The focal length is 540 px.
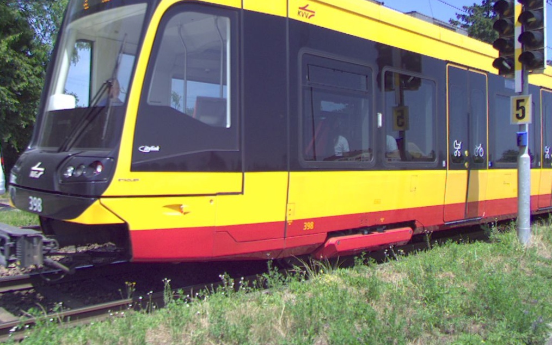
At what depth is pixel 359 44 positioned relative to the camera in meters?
6.87

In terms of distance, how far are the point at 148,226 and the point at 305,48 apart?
2607 millimetres

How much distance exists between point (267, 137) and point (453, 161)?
14.1 ft

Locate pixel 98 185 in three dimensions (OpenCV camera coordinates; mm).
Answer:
(-1528, 112, 4510)

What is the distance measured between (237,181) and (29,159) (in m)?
1.98

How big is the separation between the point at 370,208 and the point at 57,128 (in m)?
4.02

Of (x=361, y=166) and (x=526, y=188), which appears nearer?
(x=361, y=166)

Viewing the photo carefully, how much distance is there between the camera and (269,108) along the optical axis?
559 cm

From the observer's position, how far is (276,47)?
18.3 feet

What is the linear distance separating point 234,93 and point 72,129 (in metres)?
1.55

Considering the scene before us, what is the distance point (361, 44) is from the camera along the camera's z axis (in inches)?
272

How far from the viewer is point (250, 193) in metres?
5.51

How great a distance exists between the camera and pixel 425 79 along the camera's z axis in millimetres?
8225

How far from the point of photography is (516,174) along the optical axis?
10563mm

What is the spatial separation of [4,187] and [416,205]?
17.9ft

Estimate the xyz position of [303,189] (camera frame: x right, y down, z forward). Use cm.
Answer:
(29, 18, 604)

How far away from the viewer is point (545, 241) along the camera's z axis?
853 centimetres

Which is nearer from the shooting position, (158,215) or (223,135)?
(158,215)

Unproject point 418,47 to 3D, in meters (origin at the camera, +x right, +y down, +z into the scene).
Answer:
(1.96, -1.70, 7.92)

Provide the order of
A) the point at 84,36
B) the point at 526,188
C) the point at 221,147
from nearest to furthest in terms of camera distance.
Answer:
the point at 221,147
the point at 84,36
the point at 526,188

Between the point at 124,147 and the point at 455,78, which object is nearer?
the point at 124,147

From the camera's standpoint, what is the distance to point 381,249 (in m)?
8.28

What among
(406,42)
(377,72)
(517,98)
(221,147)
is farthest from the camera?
(517,98)
